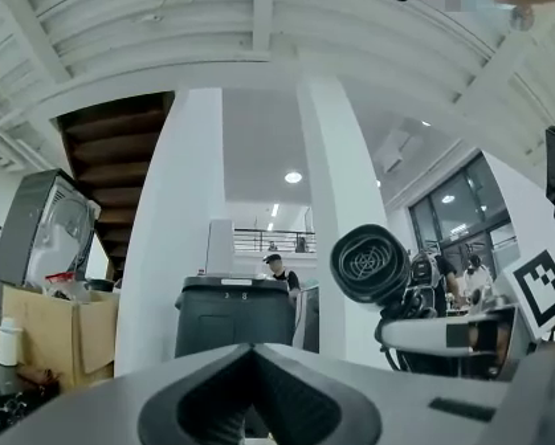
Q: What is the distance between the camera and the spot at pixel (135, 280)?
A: 700 mm
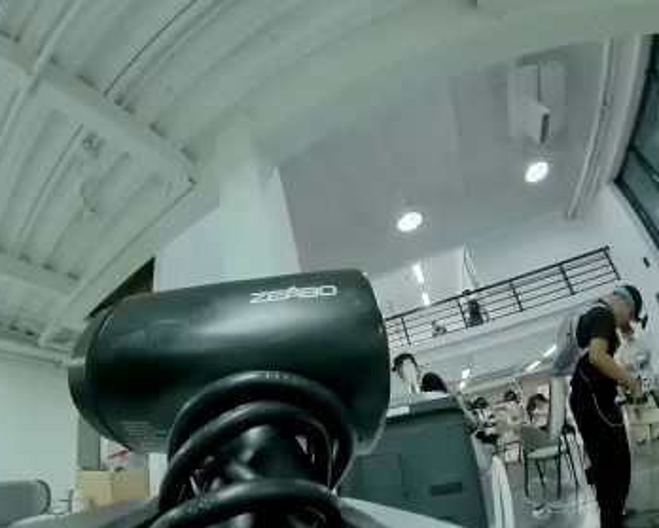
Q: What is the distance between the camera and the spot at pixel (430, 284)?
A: 6773 mm
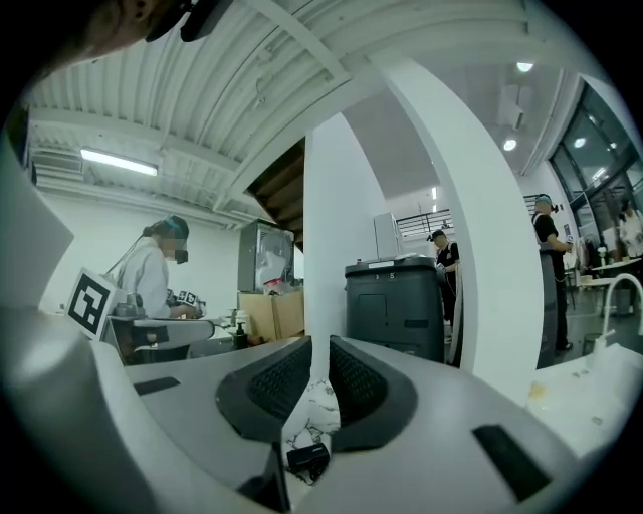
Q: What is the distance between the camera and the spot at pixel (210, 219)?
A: 2407 mm
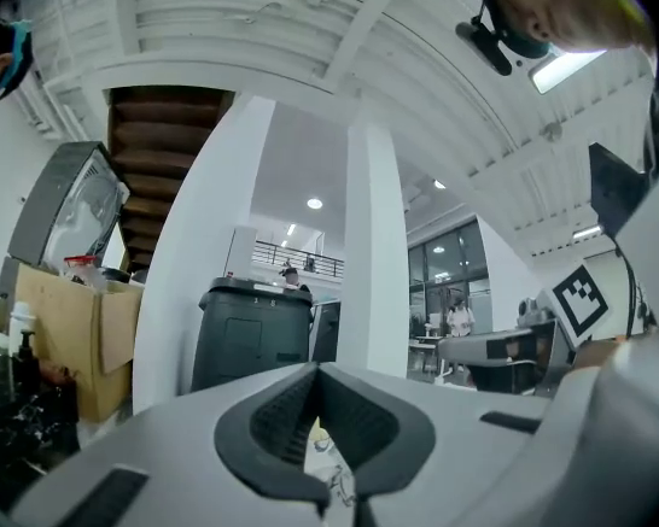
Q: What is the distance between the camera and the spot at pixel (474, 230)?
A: 5238 mm
